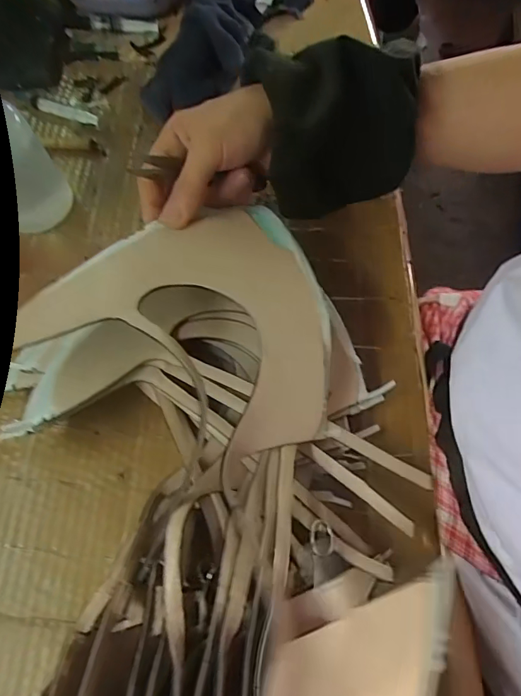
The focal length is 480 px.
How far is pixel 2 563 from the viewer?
0.316 meters

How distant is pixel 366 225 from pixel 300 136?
0.429 feet

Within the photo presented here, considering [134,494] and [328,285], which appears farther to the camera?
[328,285]

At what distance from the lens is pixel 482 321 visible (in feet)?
0.963

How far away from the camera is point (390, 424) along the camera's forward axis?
1.126ft

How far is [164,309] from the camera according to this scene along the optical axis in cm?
33.1

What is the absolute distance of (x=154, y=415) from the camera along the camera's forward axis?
1.157 feet

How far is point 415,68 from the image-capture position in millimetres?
301

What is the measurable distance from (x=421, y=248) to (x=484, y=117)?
1.025 m

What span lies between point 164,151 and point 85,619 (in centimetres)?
28.9

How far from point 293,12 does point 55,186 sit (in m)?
0.320

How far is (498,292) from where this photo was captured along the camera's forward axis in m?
0.289

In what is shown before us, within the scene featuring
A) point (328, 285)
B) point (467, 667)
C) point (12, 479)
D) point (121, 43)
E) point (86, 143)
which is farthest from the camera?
point (121, 43)

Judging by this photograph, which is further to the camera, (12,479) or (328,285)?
(328,285)

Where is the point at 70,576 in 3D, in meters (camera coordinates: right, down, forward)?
(-0.123, 0.148, 0.312)

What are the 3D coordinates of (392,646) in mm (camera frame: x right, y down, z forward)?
(61, 137, 222)

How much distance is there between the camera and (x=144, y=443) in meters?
0.345

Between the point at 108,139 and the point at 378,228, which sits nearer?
the point at 378,228

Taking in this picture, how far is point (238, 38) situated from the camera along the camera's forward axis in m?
0.473

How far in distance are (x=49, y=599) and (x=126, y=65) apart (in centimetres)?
49.6

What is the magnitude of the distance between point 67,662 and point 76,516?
9.7 cm

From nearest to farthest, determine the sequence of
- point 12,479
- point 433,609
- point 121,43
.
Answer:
point 433,609 → point 12,479 → point 121,43

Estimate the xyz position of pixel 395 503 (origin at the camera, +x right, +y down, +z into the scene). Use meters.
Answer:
(0.090, 0.103, 0.322)
